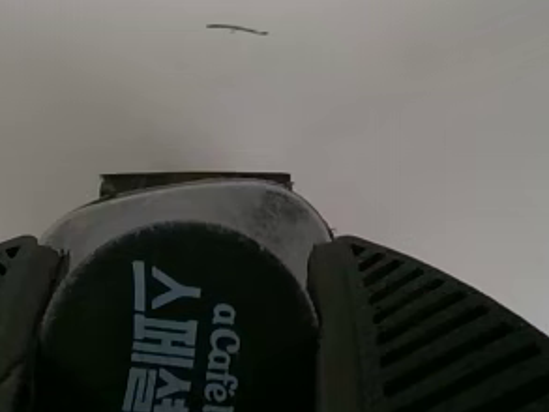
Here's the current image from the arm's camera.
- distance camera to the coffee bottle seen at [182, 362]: 9.9 centimetres
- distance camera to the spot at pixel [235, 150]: 27.1 centimetres
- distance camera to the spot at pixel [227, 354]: 10.0 centimetres
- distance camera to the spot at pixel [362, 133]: 27.7 centimetres
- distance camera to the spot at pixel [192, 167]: 26.9 centimetres
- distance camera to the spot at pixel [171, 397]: 9.8 centimetres
